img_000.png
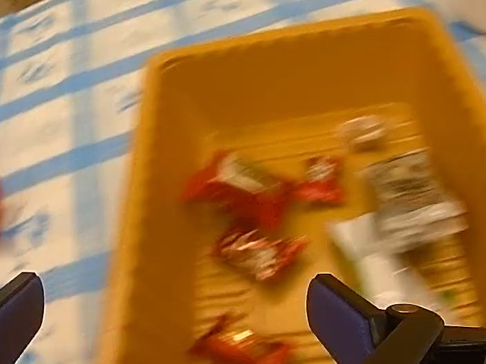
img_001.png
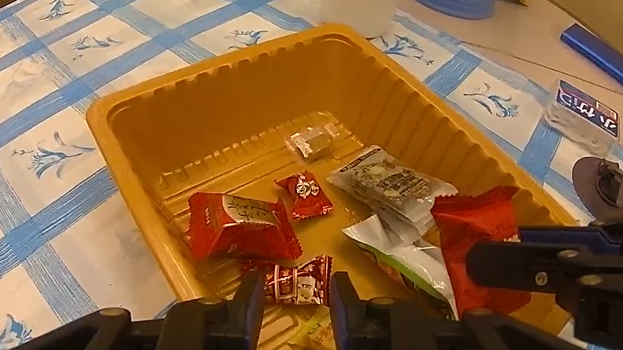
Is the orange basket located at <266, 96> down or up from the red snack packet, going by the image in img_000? Up
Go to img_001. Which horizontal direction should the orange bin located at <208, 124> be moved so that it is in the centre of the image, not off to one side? Right
